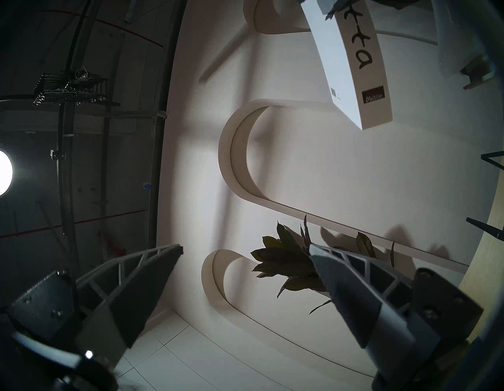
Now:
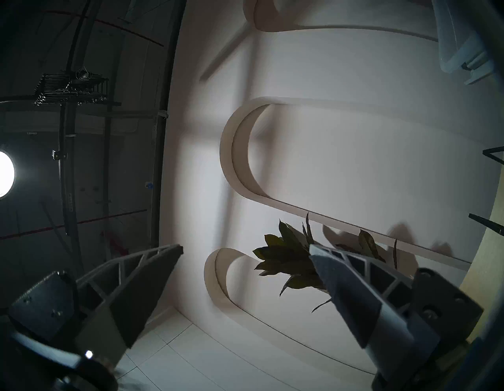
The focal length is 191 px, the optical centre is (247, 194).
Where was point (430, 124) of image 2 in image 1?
[428, 128]
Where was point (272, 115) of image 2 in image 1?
[271, 118]
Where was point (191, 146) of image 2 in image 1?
[190, 147]
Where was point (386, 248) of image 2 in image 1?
[383, 250]
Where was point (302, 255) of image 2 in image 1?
[300, 257]
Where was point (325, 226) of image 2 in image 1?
[323, 228]
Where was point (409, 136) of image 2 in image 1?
[407, 139]
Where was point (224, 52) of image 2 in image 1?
[224, 54]
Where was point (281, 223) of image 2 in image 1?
[279, 225]
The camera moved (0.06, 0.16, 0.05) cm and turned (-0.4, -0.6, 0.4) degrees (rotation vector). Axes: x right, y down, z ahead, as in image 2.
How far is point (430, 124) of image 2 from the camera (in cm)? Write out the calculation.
Same point in image 1: (428, 128)
Lens distortion: too large to triangulate
Estimated depth ≈ 96.0 cm
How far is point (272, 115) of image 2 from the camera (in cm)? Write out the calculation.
Same point in image 1: (271, 118)
Lens distortion: small
Corrected for the turn = (271, 118) rotated by (0.4, 0.6, -0.4) degrees = (273, 116)
Shift in x = 273 - 272 = 1 px, too small to triangulate
Estimated depth ≈ 157.4 cm
